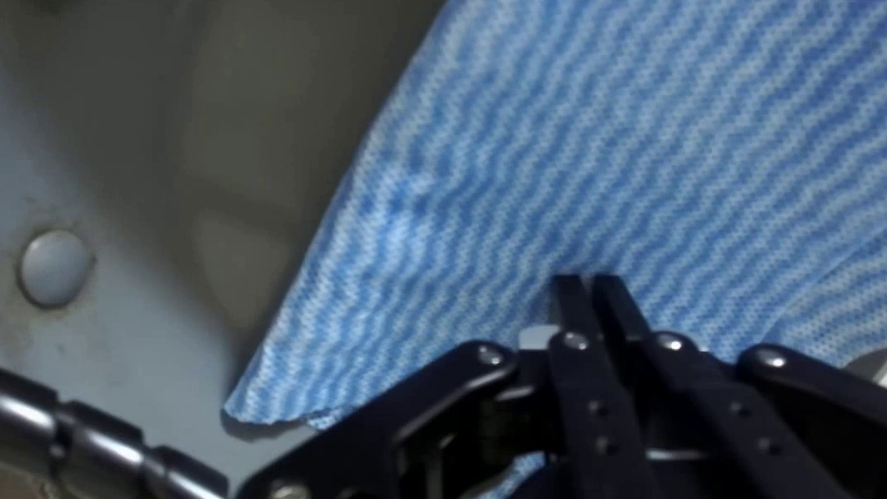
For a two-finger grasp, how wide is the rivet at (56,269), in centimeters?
Roughly 1.5 cm

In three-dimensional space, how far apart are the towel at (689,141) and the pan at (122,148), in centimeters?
Roughly 12.3 cm

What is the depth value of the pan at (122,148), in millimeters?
Roughly 128 mm

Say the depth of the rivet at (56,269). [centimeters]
Roughly 12.0 cm

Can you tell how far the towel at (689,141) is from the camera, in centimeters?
Roughly 14.0 cm

